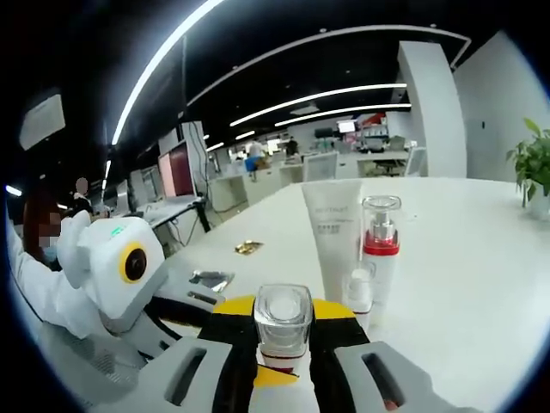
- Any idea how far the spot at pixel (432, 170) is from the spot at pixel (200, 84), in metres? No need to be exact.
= 4.23
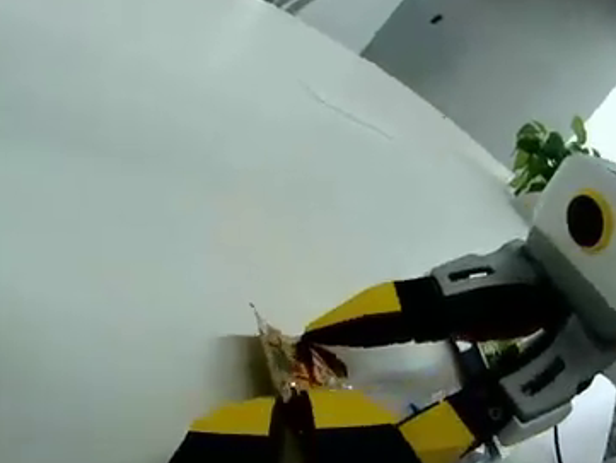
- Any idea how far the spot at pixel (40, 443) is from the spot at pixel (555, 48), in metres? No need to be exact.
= 3.25
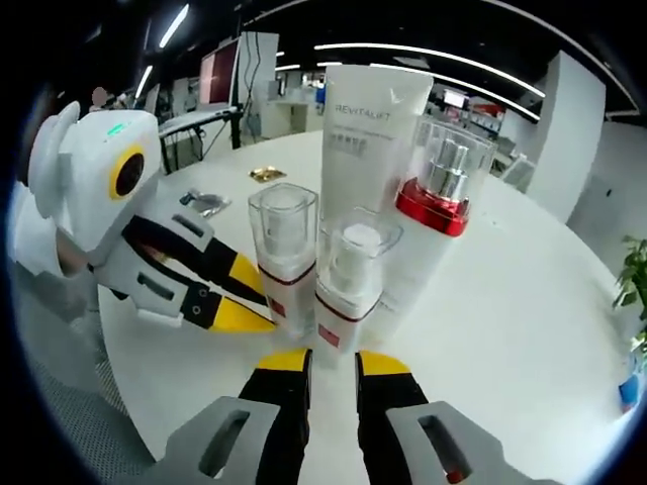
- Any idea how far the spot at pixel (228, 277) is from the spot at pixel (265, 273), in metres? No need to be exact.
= 0.05
